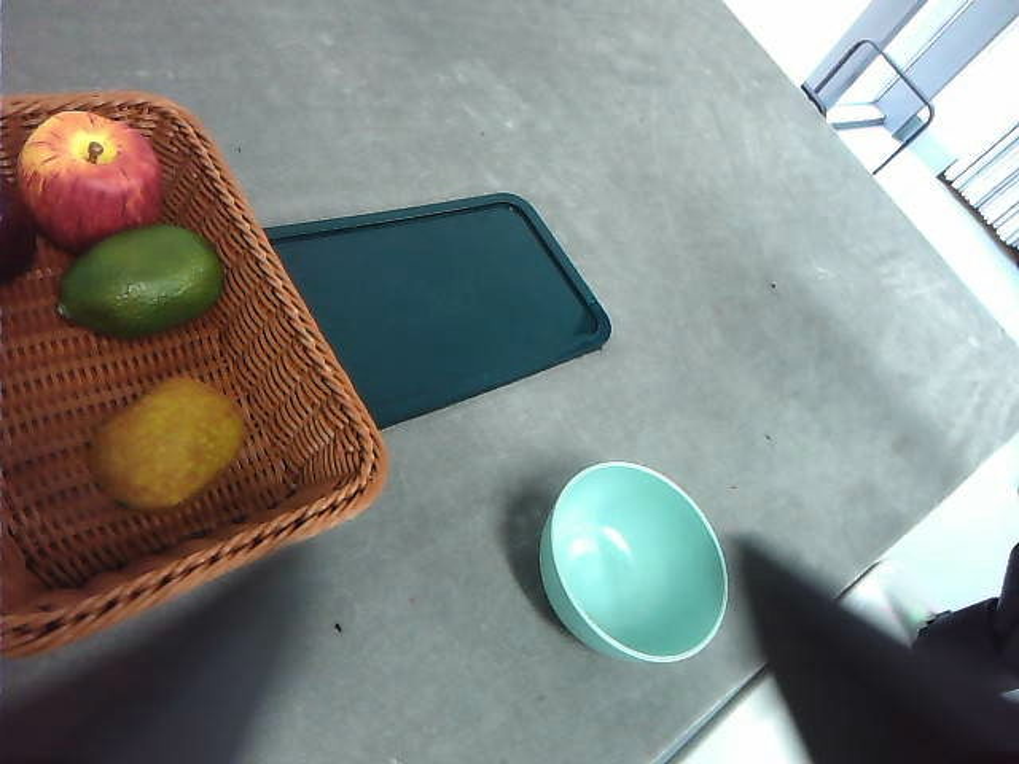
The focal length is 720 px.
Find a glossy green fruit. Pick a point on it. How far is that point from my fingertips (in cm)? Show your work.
Where the fingertips would meet: at (527, 556), depth ≈ 12.3 cm
Glossy green fruit: at (147, 279), depth ≈ 38.0 cm
Ahead = object depth − fingertip depth = 38.0 − 12.3 = 25.7 cm
Right of the fingertips ≈ -19.7 cm
Down from the fingertips ≈ -8.4 cm
Total distance = √(ahead² + right² + down²) = √(25.7² + (-19.7)² + (-8.4)²) = 33.5 cm
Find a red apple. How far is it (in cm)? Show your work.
Position in the image: (86, 166)
Edges: (64, 111), (112, 232)
Span in pixels = √((112 − 64)² + (232 − 111)²) = 130 px
True span ≈ 6.8 cm
Depth = focal length × true span / span in pixels = 720 × 6.8 / 130 = 37.7 cm
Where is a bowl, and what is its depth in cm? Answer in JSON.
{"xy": [634, 580], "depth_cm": 47.3}
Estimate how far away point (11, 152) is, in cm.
40.3
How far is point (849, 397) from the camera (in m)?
0.696
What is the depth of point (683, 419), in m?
0.583
